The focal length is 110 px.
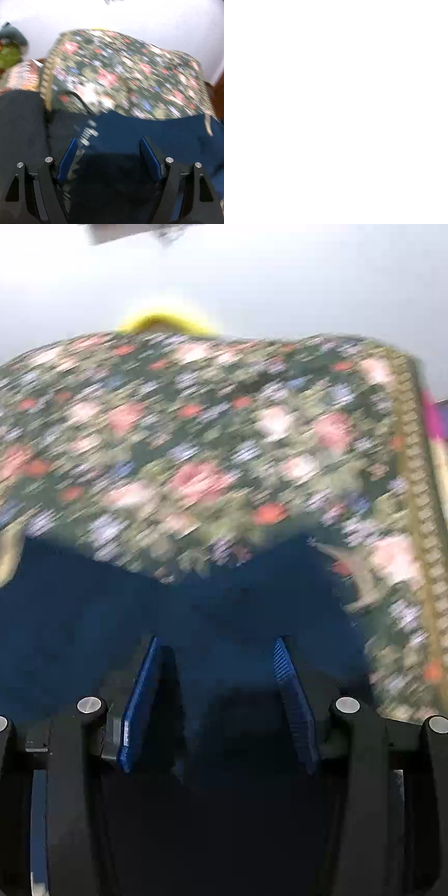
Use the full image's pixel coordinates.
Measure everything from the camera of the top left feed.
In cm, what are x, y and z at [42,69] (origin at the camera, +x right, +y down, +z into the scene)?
(-19.5, -12.0, 24.1)

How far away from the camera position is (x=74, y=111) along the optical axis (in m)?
0.23

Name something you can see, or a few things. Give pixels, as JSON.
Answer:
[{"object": "navy garment", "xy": [170, 138]}]

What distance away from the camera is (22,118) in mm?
152

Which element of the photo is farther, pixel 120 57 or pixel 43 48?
pixel 43 48

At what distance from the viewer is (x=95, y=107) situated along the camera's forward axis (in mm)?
241

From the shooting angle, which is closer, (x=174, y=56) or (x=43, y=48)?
(x=174, y=56)

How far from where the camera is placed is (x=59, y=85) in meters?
0.23

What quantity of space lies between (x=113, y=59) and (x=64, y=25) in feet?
3.22

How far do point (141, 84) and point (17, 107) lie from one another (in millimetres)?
309

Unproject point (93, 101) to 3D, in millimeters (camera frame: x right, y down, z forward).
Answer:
(-42, -25, 246)

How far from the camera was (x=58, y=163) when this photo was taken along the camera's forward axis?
67 mm

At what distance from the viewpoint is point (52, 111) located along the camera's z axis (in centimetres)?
22.3

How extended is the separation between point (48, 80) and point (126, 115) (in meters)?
0.21

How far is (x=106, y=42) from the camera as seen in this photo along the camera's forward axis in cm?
32.4

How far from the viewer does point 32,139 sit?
14.6 centimetres

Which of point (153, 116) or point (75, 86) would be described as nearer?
point (153, 116)

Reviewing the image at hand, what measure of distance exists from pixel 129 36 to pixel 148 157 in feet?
1.63
